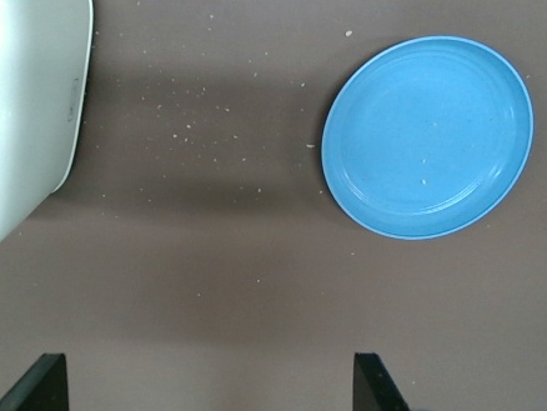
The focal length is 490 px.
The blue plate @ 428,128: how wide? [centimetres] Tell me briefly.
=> The real width of the blue plate @ 428,128 is roughly 19.9 cm.
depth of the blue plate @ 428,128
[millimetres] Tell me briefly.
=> The blue plate @ 428,128 appears at a camera distance of 467 mm.
